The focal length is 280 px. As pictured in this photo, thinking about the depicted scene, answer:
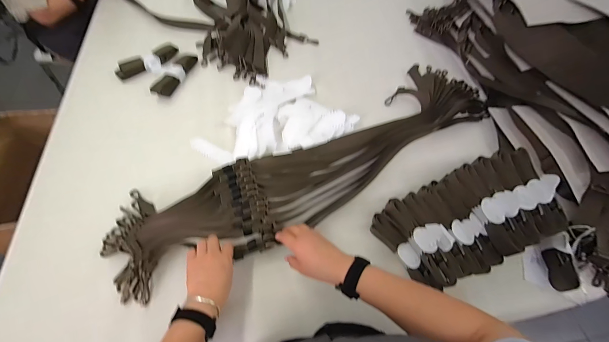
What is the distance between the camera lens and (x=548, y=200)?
1.897ft

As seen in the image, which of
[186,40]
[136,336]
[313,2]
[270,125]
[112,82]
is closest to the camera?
[136,336]

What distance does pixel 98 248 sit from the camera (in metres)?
0.58

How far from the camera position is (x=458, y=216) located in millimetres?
585

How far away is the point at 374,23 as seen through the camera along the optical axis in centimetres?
109.1

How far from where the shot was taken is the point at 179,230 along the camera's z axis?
1.926 feet

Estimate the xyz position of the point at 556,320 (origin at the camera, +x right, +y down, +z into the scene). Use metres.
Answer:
(1.265, 0.751, 1.396)

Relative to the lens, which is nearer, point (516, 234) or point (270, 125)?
point (516, 234)

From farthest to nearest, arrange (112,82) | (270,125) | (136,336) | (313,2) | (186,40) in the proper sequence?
(313,2) > (186,40) > (112,82) > (270,125) > (136,336)

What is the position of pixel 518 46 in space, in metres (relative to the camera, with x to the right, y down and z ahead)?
(0.631, -0.369, 0.822)

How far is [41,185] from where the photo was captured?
639 millimetres

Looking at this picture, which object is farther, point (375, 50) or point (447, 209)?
point (375, 50)

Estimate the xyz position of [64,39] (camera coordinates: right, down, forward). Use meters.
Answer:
(-0.983, -0.539, 1.142)

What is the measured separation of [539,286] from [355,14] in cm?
107.1

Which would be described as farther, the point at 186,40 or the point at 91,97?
the point at 186,40

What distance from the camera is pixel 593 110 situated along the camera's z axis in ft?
2.30

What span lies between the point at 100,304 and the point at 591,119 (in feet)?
3.88

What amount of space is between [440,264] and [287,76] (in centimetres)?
70.5

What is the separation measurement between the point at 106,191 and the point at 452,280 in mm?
767

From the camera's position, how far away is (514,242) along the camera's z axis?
1.749 ft

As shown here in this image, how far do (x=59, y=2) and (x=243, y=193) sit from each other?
1002 millimetres

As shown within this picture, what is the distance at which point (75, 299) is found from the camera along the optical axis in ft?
1.75

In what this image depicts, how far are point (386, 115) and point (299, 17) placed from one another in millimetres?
561
